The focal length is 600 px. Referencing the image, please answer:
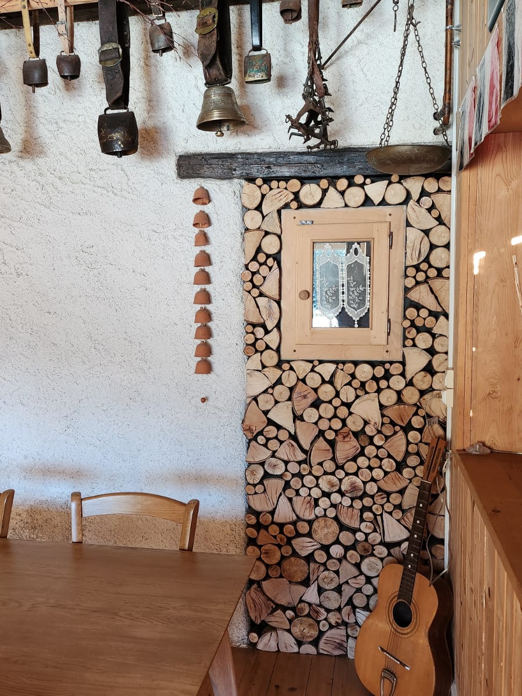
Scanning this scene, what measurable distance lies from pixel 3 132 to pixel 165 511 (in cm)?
186

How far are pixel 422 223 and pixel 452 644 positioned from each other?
165 centimetres

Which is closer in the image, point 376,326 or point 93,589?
point 93,589

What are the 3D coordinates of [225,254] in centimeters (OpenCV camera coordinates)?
(-16, -41, 267)

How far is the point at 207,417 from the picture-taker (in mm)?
2742

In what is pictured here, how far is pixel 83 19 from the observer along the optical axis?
2.71m

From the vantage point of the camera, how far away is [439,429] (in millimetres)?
2503

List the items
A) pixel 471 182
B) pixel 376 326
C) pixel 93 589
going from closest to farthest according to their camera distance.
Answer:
pixel 93 589 < pixel 471 182 < pixel 376 326

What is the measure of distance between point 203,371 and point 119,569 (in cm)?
111

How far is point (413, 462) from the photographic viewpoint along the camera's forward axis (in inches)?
100

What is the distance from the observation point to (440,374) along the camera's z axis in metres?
2.51

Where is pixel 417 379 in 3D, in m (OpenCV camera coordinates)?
(0.65, 0.13, 2.53)

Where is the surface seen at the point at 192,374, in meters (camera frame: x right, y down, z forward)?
(-0.31, 0.12, 2.74)

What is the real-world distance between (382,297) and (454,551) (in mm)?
1041

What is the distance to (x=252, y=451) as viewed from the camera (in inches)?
105

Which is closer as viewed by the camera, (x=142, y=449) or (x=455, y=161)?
(x=455, y=161)

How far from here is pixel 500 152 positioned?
207cm

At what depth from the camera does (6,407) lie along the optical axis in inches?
116

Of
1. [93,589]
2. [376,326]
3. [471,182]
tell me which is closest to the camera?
[93,589]

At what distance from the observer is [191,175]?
264 centimetres

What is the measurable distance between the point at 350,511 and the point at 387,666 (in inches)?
23.5

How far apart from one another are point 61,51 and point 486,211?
6.18 ft

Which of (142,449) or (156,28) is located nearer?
(156,28)
